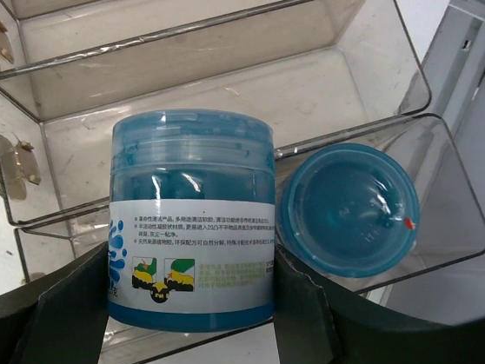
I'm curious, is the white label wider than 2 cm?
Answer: yes
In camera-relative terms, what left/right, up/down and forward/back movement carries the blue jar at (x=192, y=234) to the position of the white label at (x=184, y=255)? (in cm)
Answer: left: 0.2 cm, down: 0.7 cm, back: 0.0 cm
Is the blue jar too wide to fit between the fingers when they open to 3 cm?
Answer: yes
